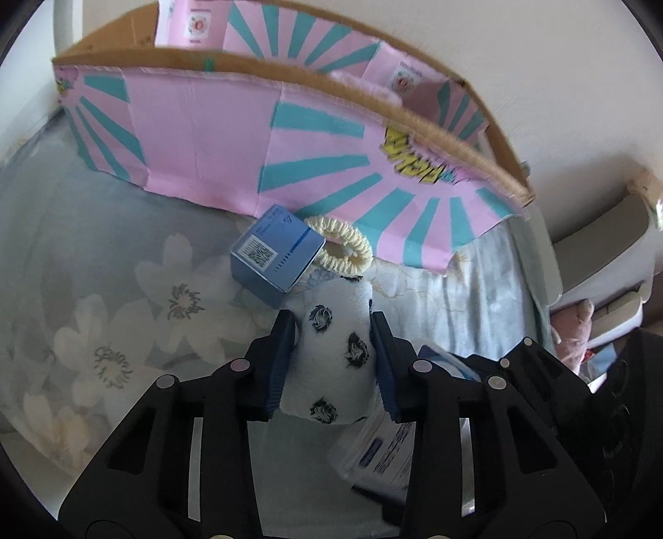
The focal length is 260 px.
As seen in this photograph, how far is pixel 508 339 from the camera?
0.184 metres

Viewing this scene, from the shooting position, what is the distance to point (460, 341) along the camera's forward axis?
0.533 ft

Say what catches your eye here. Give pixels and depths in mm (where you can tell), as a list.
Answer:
- cream hair scrunchie (342,251)
- small blue box (276,255)
- pale blue floral cloth (124,299): 96 mm
- pink toy (576,332)

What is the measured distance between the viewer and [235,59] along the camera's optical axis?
73 mm

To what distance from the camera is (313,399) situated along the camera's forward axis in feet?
0.301

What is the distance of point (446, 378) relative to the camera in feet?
0.227

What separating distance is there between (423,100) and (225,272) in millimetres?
217

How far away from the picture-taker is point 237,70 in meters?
0.077

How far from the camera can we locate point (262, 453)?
9.4 centimetres

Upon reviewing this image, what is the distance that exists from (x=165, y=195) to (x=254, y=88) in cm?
8.8

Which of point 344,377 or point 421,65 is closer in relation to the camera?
point 344,377

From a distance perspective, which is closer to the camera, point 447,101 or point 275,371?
point 275,371

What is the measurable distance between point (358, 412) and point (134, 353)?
4.18 inches

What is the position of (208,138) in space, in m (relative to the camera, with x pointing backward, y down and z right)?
(-0.109, -0.066, -0.064)

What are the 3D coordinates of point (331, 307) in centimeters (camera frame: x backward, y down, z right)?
(-10.7, 1.8, 0.0)

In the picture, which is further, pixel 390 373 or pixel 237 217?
pixel 237 217

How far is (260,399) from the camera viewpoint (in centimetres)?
6.6

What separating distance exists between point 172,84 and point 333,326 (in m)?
0.142
